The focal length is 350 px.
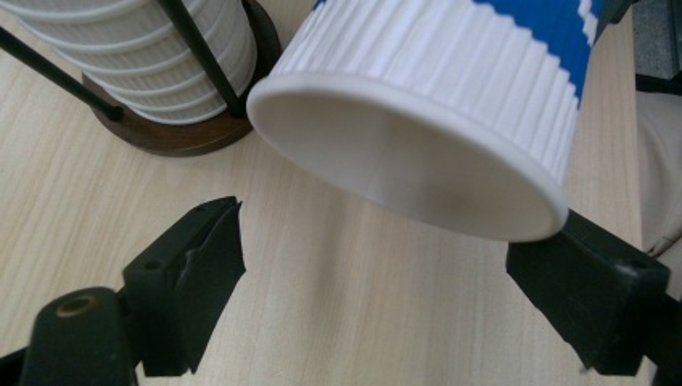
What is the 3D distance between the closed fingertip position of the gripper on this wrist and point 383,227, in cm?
7.0

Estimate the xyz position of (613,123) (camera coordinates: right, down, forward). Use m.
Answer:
(0.158, -0.041, 0.201)

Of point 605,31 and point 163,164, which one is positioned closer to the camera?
point 163,164

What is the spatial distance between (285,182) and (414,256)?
0.078 meters

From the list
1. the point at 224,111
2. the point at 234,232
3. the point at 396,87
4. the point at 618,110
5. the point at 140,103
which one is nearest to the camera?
the point at 396,87

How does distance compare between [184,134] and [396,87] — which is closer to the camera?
[396,87]

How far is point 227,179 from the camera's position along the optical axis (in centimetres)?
18.6

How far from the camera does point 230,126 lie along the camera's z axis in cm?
18.2

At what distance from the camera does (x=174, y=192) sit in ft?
0.603

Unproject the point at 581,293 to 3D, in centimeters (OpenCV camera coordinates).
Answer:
(4.6, 1.9, 6.6)

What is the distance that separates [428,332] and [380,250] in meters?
0.046

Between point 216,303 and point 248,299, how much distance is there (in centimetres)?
10.1

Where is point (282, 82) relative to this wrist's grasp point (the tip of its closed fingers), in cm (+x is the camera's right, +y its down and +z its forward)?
(-2.0, -2.7, -5.3)

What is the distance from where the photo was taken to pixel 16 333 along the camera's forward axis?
0.545ft

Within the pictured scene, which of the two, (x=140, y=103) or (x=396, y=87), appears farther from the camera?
(x=140, y=103)

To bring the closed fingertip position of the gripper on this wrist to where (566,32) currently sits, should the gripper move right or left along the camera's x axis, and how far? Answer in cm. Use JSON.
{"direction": "right", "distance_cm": 3.0}

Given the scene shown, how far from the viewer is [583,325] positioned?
6.5 centimetres

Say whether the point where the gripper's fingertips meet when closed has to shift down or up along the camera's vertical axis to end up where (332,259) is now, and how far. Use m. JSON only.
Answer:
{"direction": "down", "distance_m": 0.026}

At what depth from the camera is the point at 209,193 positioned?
0.184 meters

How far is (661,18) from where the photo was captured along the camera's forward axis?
3.268 ft

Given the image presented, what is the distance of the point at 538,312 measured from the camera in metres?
0.174

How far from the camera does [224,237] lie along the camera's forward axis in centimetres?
8.1

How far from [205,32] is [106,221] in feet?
0.367

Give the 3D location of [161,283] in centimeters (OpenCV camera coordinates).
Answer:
(-3.1, 1.6, 6.0)

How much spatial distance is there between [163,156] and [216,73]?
0.226 feet

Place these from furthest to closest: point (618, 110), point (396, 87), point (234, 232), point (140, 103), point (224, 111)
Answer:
point (618, 110) → point (224, 111) → point (140, 103) → point (234, 232) → point (396, 87)

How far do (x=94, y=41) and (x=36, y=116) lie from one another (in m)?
0.113
